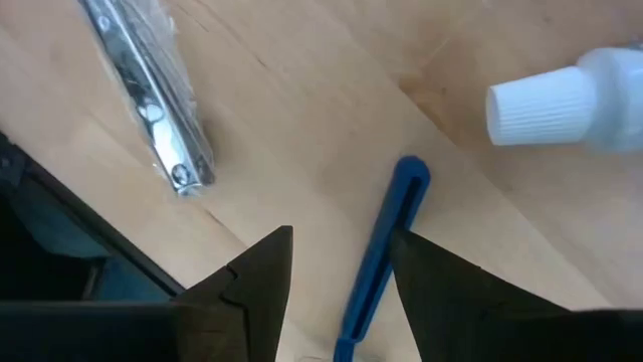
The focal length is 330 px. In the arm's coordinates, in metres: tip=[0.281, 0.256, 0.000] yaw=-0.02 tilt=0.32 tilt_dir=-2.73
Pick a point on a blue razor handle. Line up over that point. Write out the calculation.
Blue razor handle: pixel (377, 262)
Spot straight below the gripper: (359, 213)
Gap right in the image ≈ 0.009 m
Gap up in the image ≈ -0.018 m
Image right, in the arm's axes = (cos(yaw), sin(yaw)) = (cos(-0.02), sin(-0.02)) = (1.000, -0.020)
Image up, in the arm's axes = (-sin(yaw), cos(yaw)) = (0.020, 1.000)
Move = gap right * image right + gap up * image up = 0.009 * (1.000, -0.020) + (-0.018) * (0.020, 1.000) = (0.009, -0.018) m
New position = tip + move = (0.281, 0.256) + (0.009, -0.018) = (0.290, 0.238) m
Length of the move = sqrt(0.009^2 + (-0.018)^2) = 0.02012 m
Already lined up (within 0.02 m)? 0.02012 >= 0.02, so no
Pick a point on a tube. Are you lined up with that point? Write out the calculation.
Tube: pixel (552, 101)
Spot straight below the gripper: (359, 213)
Gap right in the image ≈ 0.046 m
Gap up in the image ≈ 0.049 m
Image right, in the arm's axes = (cos(yaw), sin(yaw)) = (cos(-0.02), sin(-0.02)) = (1.000, -0.020)
Image up, in the arm's axes = (-sin(yaw), cos(yaw)) = (0.020, 1.000)
Move = gap right * image right + gap up * image up = 0.046 * (1.000, -0.020) + 0.049 * (0.020, 1.000) = (0.047, 0.048) m
New position = tip + move = (0.281, 0.256) + (0.047, 0.048) = (0.328, 0.304) m
Length of the move = sqrt(0.047^2 + 0.048^2) = 0.067 m
Lined up (within 0.02 m)? 0.067 >= 0.02, so no
